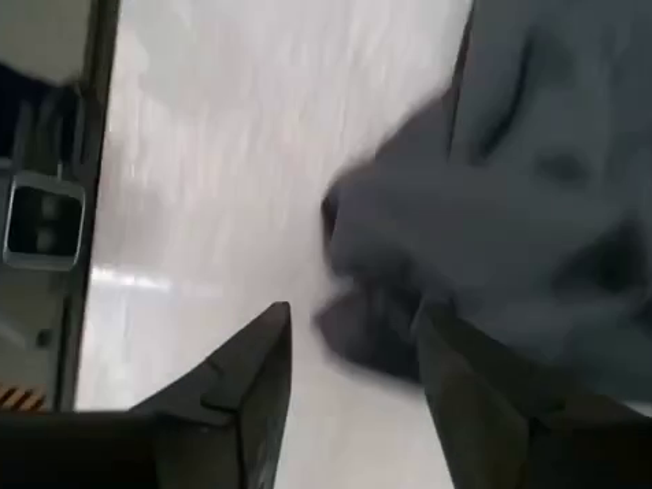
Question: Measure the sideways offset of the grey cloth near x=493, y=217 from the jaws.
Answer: 61 mm to the right

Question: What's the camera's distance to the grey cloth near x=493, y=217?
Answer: ~176 mm

